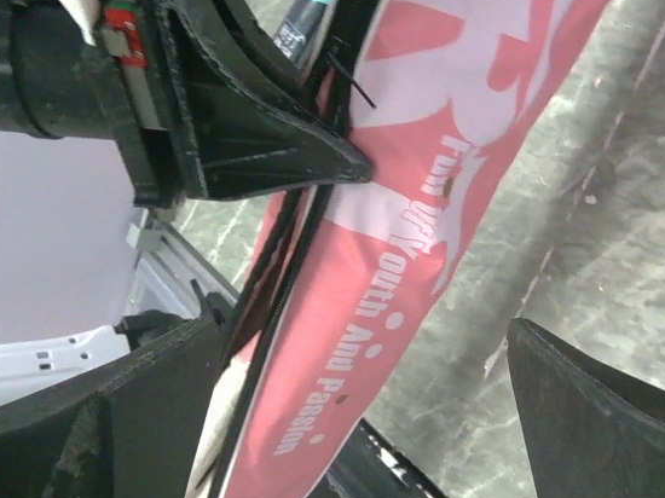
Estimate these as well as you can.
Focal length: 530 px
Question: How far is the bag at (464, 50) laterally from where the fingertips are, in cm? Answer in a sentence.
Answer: I need to move sideways to line up with the bag at (464, 50), and the move is 4.1 centimetres to the right.

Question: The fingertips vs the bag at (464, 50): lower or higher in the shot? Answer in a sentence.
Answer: In the shot, the fingertips appear lower than the bag at (464, 50).

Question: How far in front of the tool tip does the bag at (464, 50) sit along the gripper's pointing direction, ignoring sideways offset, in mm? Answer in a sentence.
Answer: Along where the gripper points, the separation between its tips and the bag at (464, 50) is 129 millimetres.

